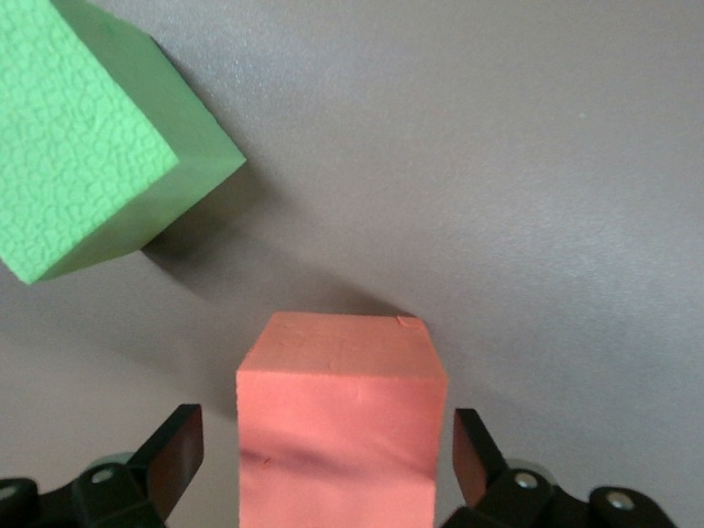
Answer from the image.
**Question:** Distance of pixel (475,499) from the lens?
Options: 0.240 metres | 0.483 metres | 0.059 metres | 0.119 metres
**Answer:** 0.119 metres

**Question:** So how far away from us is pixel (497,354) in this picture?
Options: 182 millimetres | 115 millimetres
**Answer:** 182 millimetres

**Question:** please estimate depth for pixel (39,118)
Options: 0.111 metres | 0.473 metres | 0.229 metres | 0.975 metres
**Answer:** 0.111 metres

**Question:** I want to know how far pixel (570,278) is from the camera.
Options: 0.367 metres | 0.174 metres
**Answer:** 0.174 metres

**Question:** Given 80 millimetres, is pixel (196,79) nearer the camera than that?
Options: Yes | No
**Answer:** No

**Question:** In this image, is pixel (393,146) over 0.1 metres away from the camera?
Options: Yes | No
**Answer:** Yes

